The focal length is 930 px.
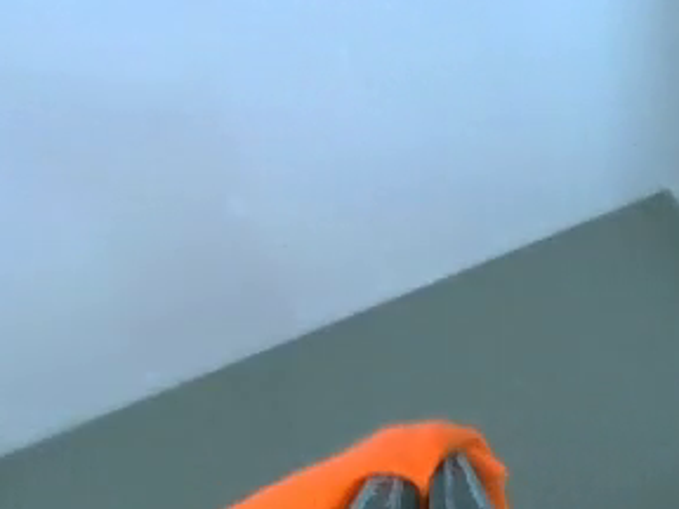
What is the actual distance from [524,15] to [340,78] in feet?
0.503

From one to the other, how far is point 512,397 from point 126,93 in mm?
387

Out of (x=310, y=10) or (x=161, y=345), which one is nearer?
(x=310, y=10)

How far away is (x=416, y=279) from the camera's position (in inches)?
34.83

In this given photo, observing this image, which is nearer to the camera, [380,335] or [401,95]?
[401,95]

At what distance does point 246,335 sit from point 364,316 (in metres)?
0.112

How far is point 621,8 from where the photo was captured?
2.450ft

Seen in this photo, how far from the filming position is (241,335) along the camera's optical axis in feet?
2.901

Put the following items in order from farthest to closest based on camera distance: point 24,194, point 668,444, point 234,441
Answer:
point 234,441, point 24,194, point 668,444

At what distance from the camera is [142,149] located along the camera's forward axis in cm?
74.1

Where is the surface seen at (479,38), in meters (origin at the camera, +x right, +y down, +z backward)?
(0.112, -0.169, -0.741)

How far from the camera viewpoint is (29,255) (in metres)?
0.780

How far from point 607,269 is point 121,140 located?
1.417ft

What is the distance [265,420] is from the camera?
83.9cm

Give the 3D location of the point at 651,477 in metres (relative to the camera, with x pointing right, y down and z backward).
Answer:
(0.238, 0.169, -0.672)

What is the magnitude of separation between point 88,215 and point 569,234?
1.422ft

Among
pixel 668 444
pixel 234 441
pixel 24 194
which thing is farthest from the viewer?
pixel 234 441

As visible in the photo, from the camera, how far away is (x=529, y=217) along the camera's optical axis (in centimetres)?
86.7

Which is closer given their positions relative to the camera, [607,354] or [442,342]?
[607,354]

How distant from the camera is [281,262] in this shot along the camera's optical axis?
0.839 m

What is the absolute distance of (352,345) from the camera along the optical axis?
2.850 ft

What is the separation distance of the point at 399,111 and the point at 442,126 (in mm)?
41

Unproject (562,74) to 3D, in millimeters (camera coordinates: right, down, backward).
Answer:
(188, -151, -776)
